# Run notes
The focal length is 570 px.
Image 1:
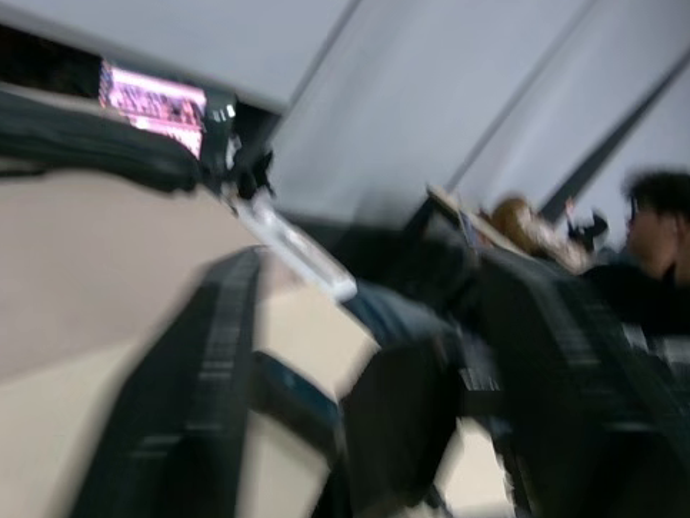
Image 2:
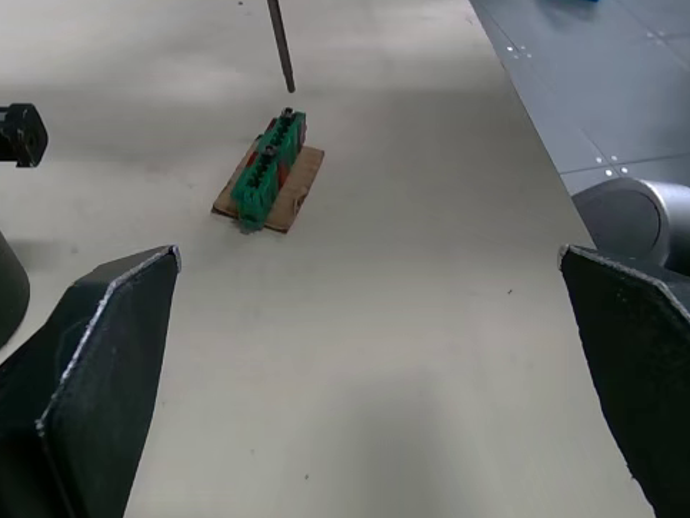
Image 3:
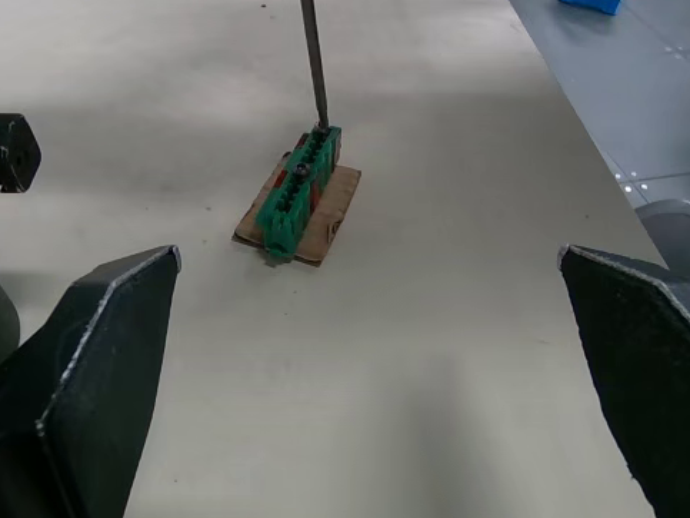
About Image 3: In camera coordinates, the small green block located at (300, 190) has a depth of 15.9 centimetres.
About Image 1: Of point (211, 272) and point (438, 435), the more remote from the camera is point (438, 435).
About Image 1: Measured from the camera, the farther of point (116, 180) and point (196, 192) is point (196, 192).
